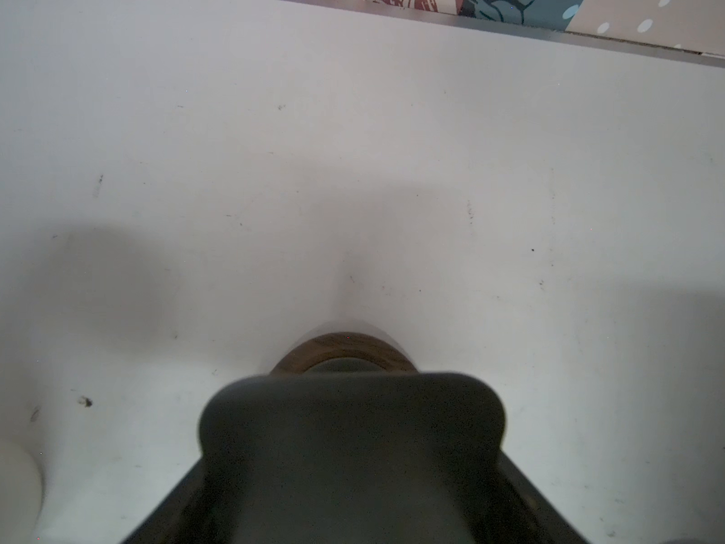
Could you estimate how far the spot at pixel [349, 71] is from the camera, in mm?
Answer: 205 millimeters, roughly.
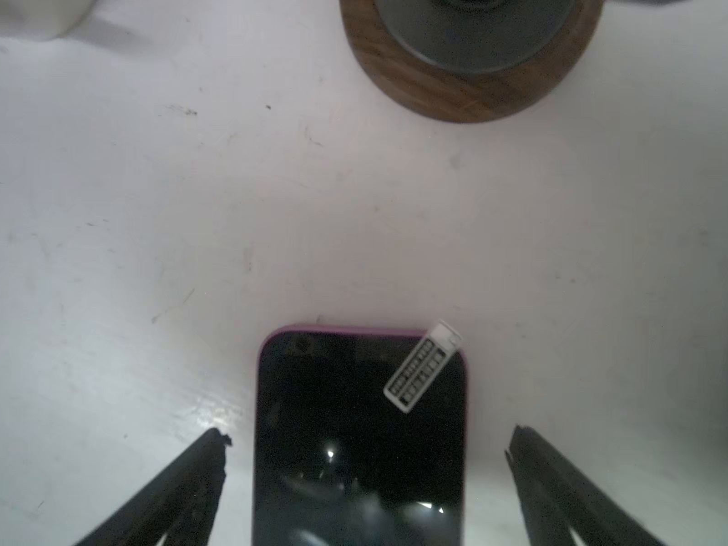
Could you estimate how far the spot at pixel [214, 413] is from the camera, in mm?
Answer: 118 millimeters, roughly.
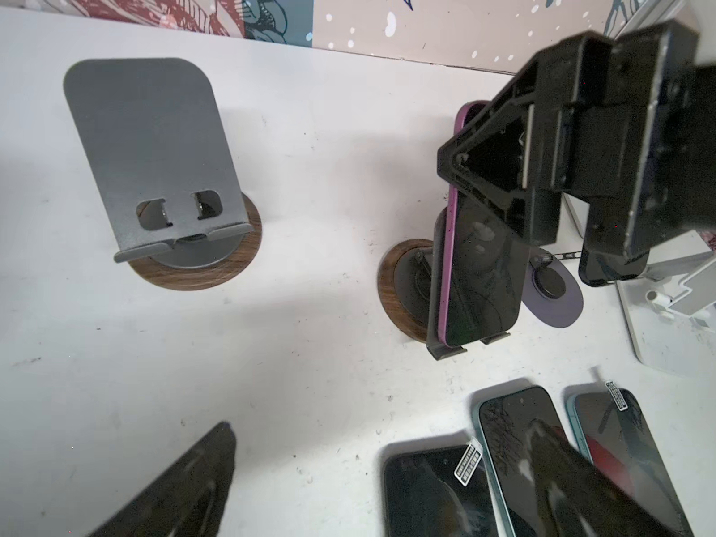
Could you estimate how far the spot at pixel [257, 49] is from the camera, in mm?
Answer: 367 millimeters, roughly.
